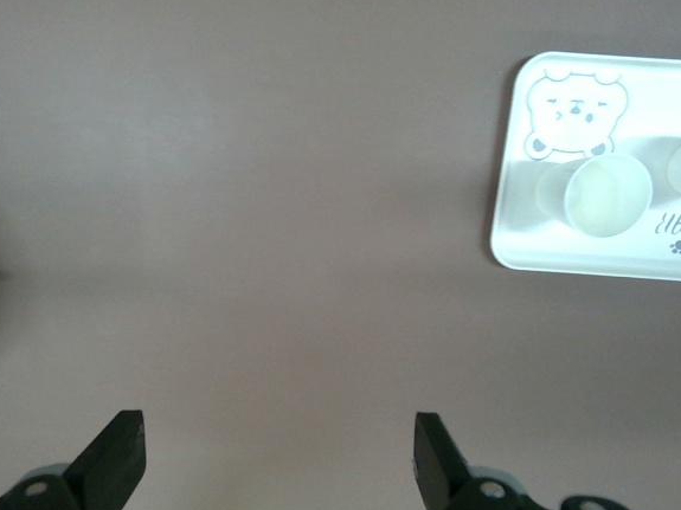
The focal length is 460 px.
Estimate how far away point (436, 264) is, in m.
0.509
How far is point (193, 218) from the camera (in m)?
0.506
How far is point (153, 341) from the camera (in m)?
0.539
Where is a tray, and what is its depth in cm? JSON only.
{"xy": [541, 240], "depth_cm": 49.7}
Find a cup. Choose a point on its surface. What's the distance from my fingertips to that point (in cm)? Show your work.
Where the fingertips would meet: pixel (279, 436), depth ≈ 16.4 cm
Cup: pixel (606, 195), depth ≈ 42.2 cm
Ahead = object depth − fingertip depth = 42.2 − 16.4 = 25.8 cm
Right of the fingertips ≈ 28.7 cm
Down from the fingertips ≈ -12.5 cm
Total distance = √(ahead² + right² + down²) = √(25.8² + 28.7² + (-12.5)²) = 40.6 cm
